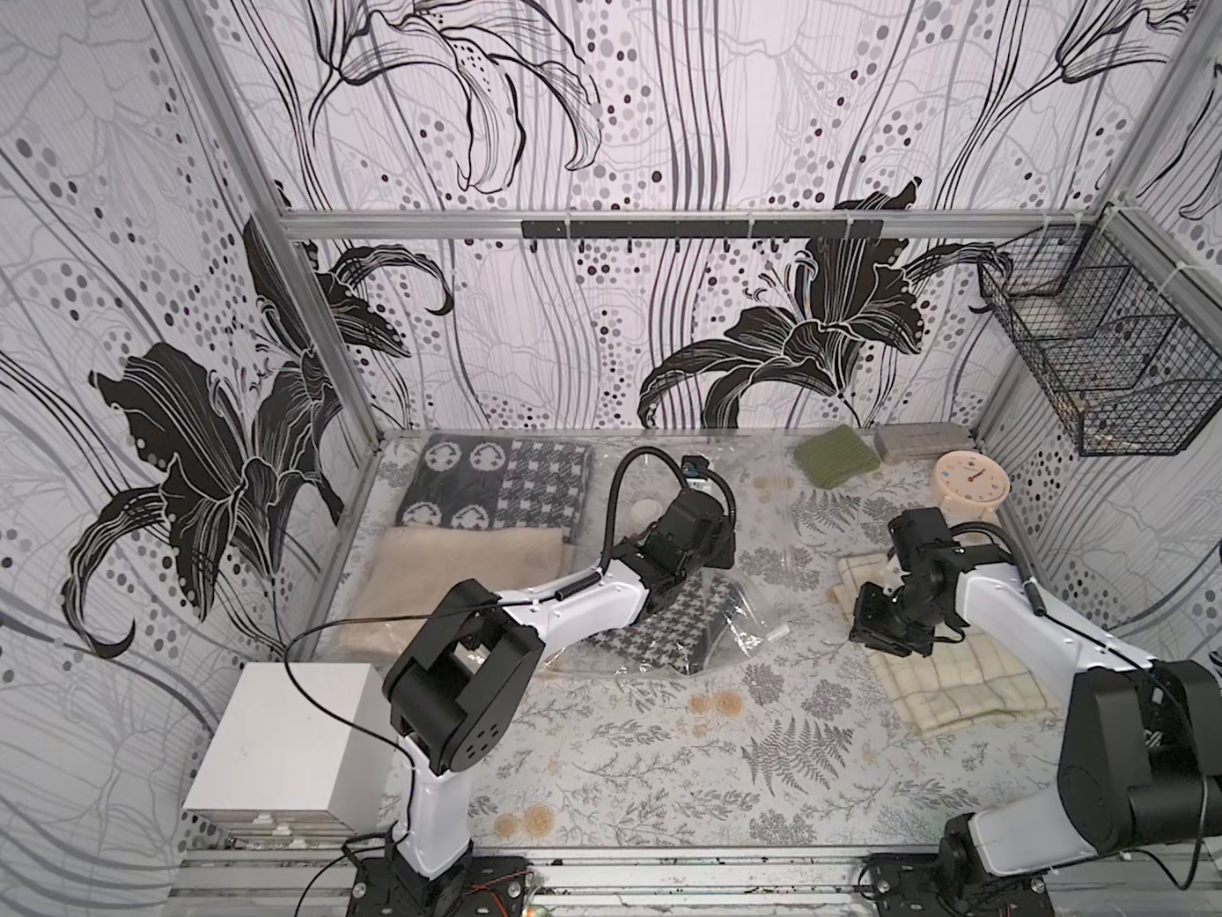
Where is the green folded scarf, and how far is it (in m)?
(829, 457), 1.149 m
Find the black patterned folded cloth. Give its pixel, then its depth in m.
(452, 482), 1.134 m
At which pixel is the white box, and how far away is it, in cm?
(318, 748), 72.4 cm
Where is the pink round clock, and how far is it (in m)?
(968, 476), 1.128 m
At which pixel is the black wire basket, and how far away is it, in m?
(1112, 343), 0.902 m
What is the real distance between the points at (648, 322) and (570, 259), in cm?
17.2
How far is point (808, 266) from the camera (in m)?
1.02
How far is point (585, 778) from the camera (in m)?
0.84
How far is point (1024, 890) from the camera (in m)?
0.69
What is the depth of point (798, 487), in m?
1.15
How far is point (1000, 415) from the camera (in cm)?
120.6
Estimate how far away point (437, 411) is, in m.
1.24
